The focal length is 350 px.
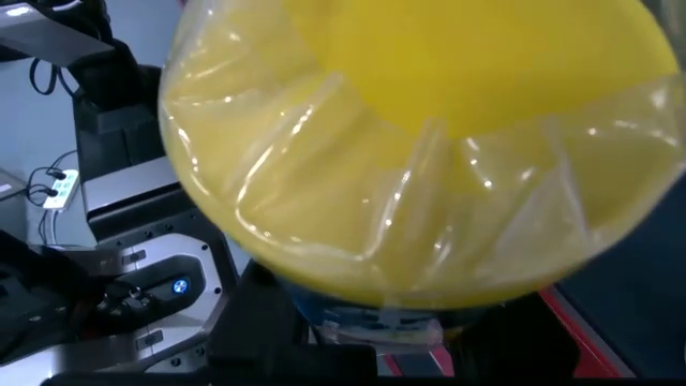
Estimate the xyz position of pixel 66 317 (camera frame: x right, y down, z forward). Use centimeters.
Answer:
(-27.0, 12.1, 34.7)

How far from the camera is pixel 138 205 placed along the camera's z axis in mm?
468

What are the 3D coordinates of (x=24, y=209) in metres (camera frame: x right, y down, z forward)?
(-1.370, 0.062, 1.521)

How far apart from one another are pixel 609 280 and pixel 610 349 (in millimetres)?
44

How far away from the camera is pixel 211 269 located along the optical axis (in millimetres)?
428

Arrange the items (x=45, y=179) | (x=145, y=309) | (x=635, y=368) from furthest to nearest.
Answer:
(x=45, y=179) → (x=145, y=309) → (x=635, y=368)

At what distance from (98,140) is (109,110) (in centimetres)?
5.3

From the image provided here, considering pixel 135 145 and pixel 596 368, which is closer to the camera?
pixel 596 368

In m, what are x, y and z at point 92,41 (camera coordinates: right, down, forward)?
(-0.314, -0.194, 0.443)

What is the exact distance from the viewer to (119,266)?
0.42 m

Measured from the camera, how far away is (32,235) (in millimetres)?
1459

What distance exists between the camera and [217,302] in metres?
0.41

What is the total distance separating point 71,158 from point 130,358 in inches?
64.49

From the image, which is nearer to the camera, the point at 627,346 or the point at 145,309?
the point at 627,346

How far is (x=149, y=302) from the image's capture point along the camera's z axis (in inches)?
16.24

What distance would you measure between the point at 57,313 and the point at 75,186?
1.50 m

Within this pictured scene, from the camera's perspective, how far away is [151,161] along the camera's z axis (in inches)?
19.41

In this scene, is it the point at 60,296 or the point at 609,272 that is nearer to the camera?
the point at 609,272

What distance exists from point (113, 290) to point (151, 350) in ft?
0.27

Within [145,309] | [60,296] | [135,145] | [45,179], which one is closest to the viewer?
[60,296]

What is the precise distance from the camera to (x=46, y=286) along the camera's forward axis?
322mm

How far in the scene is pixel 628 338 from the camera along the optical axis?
217 millimetres

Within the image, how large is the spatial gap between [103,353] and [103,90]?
1.172 ft
